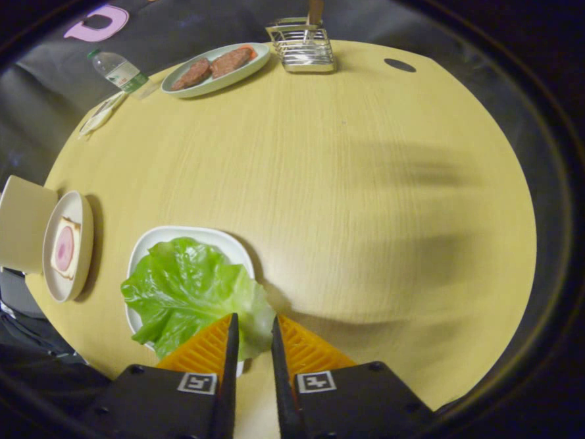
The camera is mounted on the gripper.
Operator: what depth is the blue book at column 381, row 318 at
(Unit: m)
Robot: Not visible
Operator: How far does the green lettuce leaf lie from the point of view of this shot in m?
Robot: ~0.151 metres
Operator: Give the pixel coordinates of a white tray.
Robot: column 160, row 237
